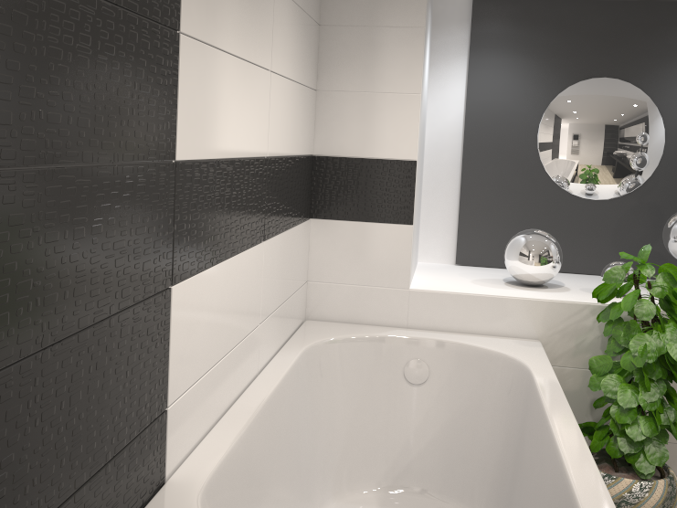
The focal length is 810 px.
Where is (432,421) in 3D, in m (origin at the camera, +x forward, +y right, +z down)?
(3.40, 0.39, 0.69)

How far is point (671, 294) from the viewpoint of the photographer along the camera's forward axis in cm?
313

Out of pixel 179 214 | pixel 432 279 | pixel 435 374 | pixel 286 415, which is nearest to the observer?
pixel 179 214

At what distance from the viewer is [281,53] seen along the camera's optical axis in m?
2.75

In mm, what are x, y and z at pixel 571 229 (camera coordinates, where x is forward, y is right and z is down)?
(4214, 1197, -126)

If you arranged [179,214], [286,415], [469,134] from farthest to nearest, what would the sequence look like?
[469,134] > [286,415] > [179,214]

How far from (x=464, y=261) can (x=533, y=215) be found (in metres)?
0.43

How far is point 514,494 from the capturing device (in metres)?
2.87

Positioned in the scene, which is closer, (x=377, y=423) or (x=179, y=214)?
(x=179, y=214)

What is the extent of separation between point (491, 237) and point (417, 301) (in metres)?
0.91

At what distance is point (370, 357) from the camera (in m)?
3.40

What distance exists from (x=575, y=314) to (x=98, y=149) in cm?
255

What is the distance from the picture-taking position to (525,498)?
8.60ft

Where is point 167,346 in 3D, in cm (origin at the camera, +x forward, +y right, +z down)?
(181, -38, 21)

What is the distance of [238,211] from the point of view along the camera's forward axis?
91.5 inches

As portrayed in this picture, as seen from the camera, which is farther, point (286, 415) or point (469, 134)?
point (469, 134)

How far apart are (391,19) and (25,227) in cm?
254

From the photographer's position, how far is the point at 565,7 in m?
4.08

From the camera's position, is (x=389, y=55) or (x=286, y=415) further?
(x=389, y=55)

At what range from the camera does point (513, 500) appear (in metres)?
2.89

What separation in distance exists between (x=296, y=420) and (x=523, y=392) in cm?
84

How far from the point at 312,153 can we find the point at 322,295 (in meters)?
0.63

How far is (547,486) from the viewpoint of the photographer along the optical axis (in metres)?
2.28
